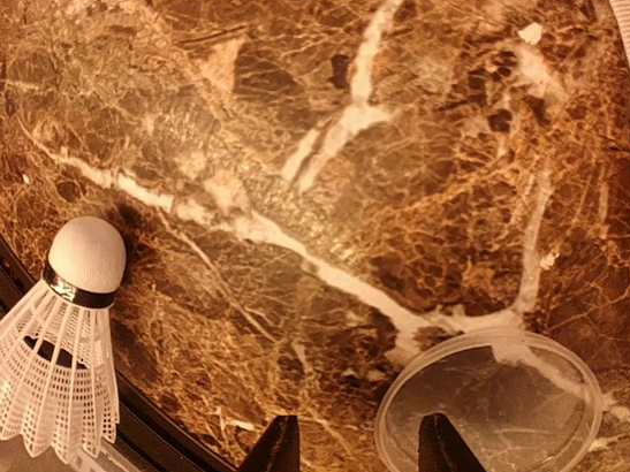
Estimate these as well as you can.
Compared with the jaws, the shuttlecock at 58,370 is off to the left.
